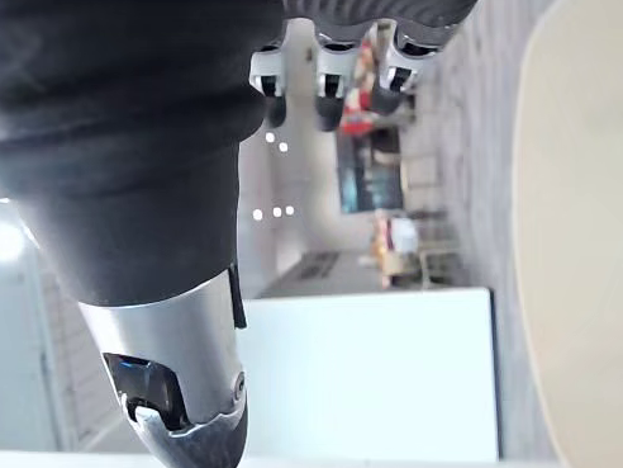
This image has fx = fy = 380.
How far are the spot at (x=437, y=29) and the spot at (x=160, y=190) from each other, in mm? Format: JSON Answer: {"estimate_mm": 90}
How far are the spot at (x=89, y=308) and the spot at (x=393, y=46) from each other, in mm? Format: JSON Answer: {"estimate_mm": 123}
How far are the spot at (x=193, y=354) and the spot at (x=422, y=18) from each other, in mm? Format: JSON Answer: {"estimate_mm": 96}
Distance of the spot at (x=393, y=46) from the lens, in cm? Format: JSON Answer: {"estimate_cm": 13.2}
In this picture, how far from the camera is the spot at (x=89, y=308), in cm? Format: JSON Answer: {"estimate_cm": 6.4}
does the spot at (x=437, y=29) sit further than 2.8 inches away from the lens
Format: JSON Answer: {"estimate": true}
